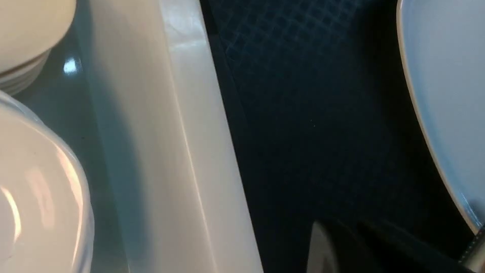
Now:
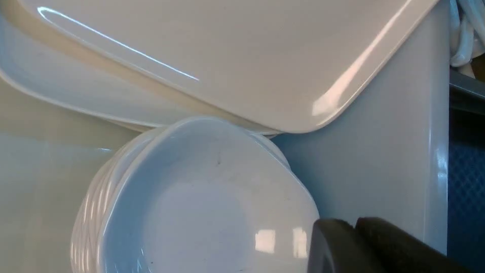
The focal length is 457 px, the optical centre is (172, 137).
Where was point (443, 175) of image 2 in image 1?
[196, 43]
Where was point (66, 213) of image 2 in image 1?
out of view
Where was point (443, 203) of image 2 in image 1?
[206, 85]
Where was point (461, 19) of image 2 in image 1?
out of view
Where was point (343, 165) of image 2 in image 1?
[125, 66]
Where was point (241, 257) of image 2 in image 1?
[6, 239]
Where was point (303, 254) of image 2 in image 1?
[73, 211]
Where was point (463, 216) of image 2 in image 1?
[389, 50]
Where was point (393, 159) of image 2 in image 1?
[145, 41]
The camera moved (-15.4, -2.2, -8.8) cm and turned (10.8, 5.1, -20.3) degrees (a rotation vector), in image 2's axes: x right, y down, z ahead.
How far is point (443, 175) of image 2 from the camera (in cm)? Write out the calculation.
Match in image 1: (196, 43)
Lens distortion: small
Without the rotation = (196, 43) rotated by (-10.8, -5.1, 20.3) degrees = (171, 136)
Parallax in x = 171 - 443 = -272 px
Pixels from centre = 171 - 172 = -1 px
Depth = (focal length · move right - pixels from centre · move ahead) / parallax = (457 · (-15.4) - (-1) · (-8.8)) / (-272) = (-7037.8 - 8.8) / (-272) = -7046.6 / (-272) = 25.9 cm
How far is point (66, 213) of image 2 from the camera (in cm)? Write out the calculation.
Match in image 1: out of view, so can't triangulate
Depth ≈ 32.0 cm
